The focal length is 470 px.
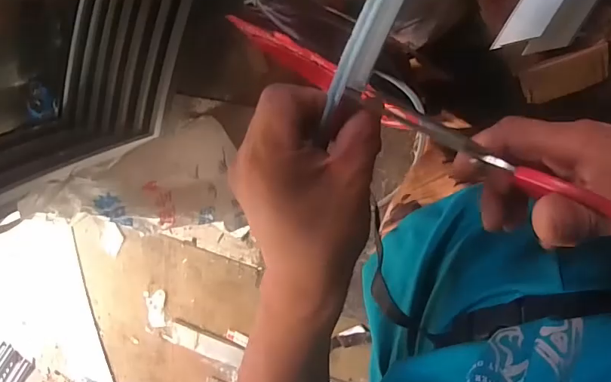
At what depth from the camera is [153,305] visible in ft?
5.742

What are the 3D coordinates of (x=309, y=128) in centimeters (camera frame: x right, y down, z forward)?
(0.1, -3.6, 26.8)

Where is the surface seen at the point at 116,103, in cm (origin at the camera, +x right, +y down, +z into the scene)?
(-63.7, -29.5, 142.5)

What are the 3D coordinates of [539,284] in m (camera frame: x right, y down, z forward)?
(0.155, 0.062, 0.277)

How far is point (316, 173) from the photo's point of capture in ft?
0.835

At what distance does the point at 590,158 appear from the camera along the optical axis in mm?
205

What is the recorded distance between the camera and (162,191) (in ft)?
3.755

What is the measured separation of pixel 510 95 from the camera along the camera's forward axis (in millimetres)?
1362

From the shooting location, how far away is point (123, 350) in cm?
191.9

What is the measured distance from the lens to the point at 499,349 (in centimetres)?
23.5

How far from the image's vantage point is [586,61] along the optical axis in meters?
0.931

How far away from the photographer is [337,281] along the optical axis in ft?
0.886
